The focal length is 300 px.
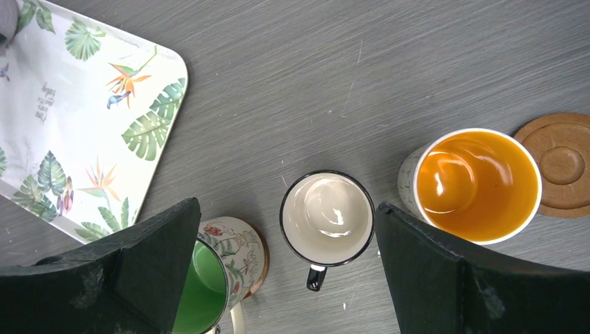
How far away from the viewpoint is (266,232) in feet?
1.286

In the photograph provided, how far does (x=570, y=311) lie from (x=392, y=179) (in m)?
0.318

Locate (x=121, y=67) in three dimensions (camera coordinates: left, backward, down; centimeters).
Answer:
(25.0, -43.9, -15.2)

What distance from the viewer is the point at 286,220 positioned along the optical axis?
28.6 centimetres

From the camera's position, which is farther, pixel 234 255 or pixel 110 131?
pixel 110 131

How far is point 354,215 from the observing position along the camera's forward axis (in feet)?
0.926

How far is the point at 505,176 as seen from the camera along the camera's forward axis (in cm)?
25.1

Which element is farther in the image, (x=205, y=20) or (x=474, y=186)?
(x=205, y=20)

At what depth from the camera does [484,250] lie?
0.283ft

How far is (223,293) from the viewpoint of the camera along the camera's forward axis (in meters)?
0.374

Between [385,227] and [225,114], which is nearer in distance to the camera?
[385,227]

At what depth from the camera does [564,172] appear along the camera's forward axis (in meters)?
0.312

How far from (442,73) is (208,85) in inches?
11.68

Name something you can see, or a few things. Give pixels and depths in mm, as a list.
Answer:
- bare wooden coaster (563, 163): 312 mm
- cream cup (327, 216): 290 mm
- orange-inside cup (474, 184): 320 mm

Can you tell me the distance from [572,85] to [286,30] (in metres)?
0.327

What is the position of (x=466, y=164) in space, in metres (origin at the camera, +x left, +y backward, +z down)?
(-0.190, -0.325, -0.007)

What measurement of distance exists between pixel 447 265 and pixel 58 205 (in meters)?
0.557

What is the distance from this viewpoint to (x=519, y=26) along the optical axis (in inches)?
12.93
